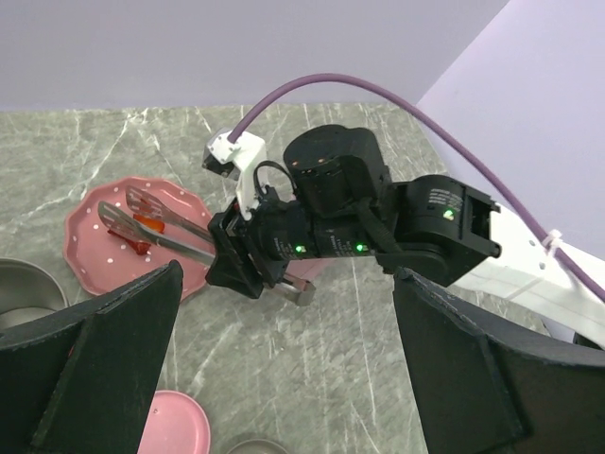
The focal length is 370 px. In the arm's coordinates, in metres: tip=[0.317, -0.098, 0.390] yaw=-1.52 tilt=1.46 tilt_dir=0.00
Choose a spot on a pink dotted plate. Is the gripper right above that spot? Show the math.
Pink dotted plate: at (104, 262)
Going straight down, the gripper lands at: (171, 395)
Gap right in the image ≈ -0.111 m
Gap up in the image ≈ 0.151 m
Image right, in the arm's axes = (cos(yaw), sin(yaw)) = (cos(-1.52), sin(-1.52)) = (0.051, -0.999)
Image up, in the arm's axes = (-sin(yaw), cos(yaw)) = (0.999, 0.051)
Move = gap right × image right + gap up × image up = -0.111 × (0.051, -0.999) + 0.151 × (0.999, 0.051) = (0.145, 0.119) m
Target = tip + move = (0.317, -0.098) + (0.145, 0.119) = (0.462, 0.021) m
Length of the move = √(0.145² + 0.119²) = 0.188 m
Lined up (within 0.02 m)? 0.188 ≥ 0.02, so no
